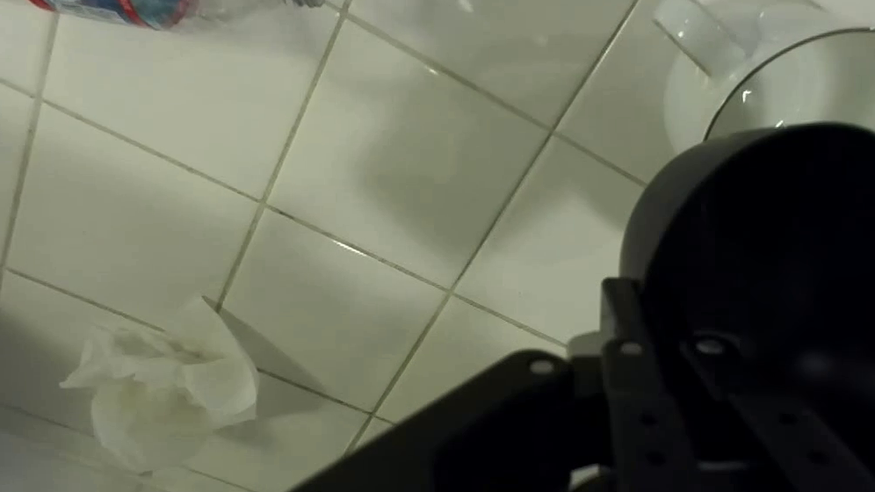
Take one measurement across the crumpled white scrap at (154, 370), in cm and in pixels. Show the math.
Real size ~ 8.2 cm
Edges: (129, 329), (201, 446)
Size in the image = sqrt((201 - 129)**2 + (446 - 329)**2) = 137 px
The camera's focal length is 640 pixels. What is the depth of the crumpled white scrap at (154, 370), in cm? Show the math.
Distance = focal length * real size / size in the image = 640 * 8.2 / 137 = 38.3 cm
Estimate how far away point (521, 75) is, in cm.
31.1
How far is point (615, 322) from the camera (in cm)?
14.4
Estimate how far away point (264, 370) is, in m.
0.396
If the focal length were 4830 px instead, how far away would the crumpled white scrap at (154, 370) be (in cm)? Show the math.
Distance = focal length * real size / size in the image = 4830 * 8.2 / 137 = 289.1 cm
